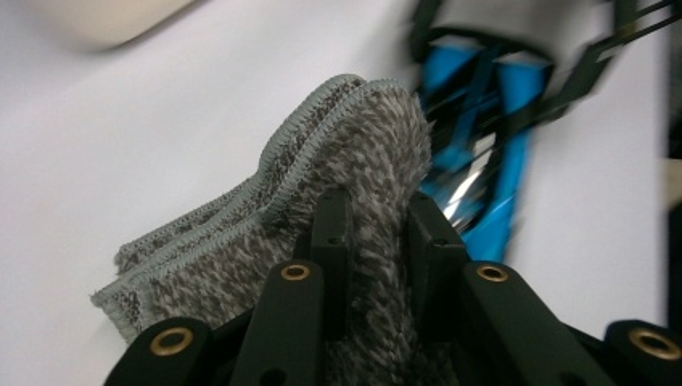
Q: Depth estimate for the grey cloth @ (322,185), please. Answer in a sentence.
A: The grey cloth @ (322,185) lies at roughly 11 centimetres from the camera.
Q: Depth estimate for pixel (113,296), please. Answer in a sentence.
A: Pixel (113,296) lies at roughly 13 centimetres from the camera.
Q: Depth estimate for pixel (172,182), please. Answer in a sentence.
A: Pixel (172,182) lies at roughly 18 centimetres from the camera.
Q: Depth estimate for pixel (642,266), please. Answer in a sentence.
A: Pixel (642,266) lies at roughly 15 centimetres from the camera.
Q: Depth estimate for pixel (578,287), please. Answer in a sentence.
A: Pixel (578,287) lies at roughly 15 centimetres from the camera.
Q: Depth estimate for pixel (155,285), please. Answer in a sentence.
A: Pixel (155,285) lies at roughly 12 centimetres from the camera.
